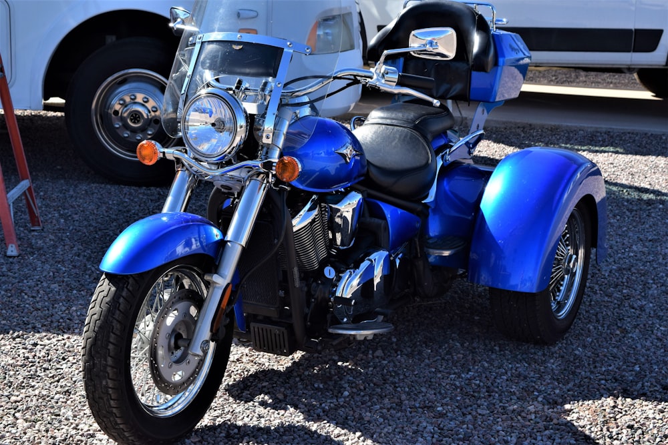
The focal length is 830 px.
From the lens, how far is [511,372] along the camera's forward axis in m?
3.53

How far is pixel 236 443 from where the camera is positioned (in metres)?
2.93

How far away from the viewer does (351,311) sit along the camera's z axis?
10.8ft

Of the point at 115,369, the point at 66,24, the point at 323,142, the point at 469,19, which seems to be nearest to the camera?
the point at 115,369

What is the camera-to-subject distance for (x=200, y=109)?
273 cm

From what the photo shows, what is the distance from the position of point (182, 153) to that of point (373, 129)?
1103 millimetres

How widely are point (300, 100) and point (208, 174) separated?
41 centimetres

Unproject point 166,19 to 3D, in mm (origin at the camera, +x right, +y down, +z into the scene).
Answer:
(-1196, -1456, 5949)

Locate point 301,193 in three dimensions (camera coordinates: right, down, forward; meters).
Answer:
(-0.12, -0.11, 3.12)

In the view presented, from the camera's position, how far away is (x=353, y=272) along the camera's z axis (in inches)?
127

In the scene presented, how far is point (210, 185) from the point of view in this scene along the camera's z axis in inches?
244

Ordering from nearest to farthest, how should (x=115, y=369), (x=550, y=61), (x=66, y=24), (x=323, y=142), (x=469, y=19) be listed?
(x=115, y=369), (x=323, y=142), (x=469, y=19), (x=66, y=24), (x=550, y=61)

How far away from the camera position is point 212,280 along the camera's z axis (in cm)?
276

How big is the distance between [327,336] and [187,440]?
2.14 ft

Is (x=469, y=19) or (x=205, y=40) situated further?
(x=469, y=19)

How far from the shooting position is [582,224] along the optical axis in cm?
398

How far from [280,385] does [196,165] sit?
3.32ft

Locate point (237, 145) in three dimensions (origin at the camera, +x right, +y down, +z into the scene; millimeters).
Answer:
(-317, -254, 2730)

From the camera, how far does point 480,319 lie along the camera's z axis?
4.06 metres

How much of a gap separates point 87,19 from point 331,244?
3387mm

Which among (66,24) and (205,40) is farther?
(66,24)

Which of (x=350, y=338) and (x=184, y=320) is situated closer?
(x=184, y=320)

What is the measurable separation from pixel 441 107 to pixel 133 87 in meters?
2.60
